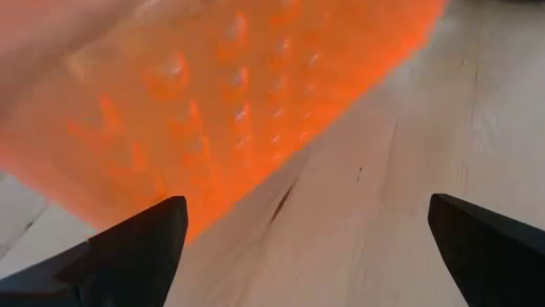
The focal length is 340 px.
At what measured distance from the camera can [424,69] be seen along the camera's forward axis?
0.263m

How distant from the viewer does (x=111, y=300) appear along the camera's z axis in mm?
68

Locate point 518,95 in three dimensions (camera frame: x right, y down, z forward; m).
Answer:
(0.177, -0.041, 0.237)

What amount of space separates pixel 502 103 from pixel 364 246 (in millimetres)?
151

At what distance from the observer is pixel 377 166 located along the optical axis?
0.700 feet

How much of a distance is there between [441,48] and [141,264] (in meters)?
0.284

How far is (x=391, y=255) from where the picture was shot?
0.178 m

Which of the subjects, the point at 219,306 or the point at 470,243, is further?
the point at 219,306

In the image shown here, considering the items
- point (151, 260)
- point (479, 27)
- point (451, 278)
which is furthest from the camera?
point (479, 27)

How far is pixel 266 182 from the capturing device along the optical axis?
0.702ft

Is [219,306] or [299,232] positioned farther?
[299,232]

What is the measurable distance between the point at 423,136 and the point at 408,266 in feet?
0.298

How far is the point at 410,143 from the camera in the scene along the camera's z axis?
222mm

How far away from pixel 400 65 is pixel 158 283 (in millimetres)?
246

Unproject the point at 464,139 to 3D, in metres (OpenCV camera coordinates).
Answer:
(0.127, -0.009, 0.219)

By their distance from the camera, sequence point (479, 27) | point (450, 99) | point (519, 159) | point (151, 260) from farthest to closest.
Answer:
point (479, 27) → point (450, 99) → point (519, 159) → point (151, 260)

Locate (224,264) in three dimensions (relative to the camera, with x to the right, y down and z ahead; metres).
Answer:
(-0.026, 0.060, 0.184)

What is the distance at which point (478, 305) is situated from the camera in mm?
86

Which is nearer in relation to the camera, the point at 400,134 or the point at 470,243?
the point at 470,243

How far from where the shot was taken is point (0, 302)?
0.045 metres

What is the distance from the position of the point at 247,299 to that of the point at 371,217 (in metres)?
0.081

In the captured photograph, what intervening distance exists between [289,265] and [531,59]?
0.249 m

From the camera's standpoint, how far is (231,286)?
17.6 cm
